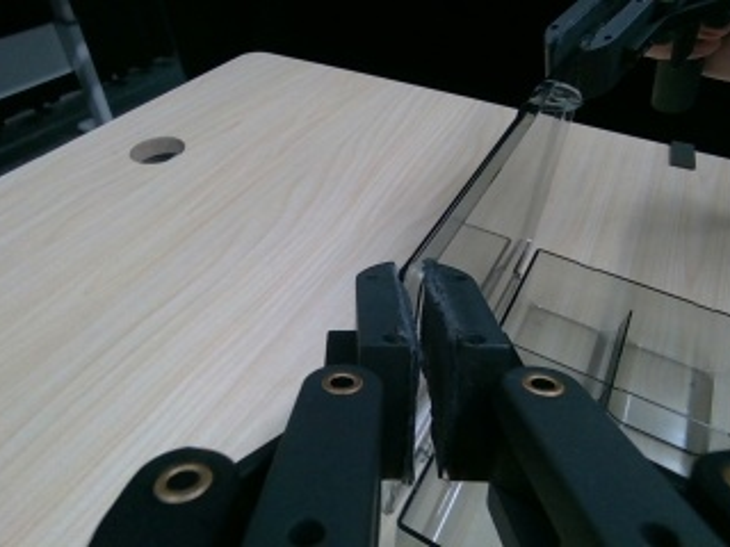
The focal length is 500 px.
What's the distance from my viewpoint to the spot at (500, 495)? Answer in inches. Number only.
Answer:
2.9
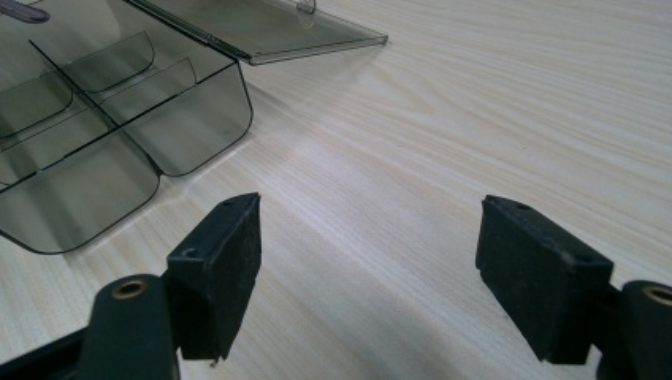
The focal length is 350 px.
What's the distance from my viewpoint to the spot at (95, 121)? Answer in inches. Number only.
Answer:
8.7
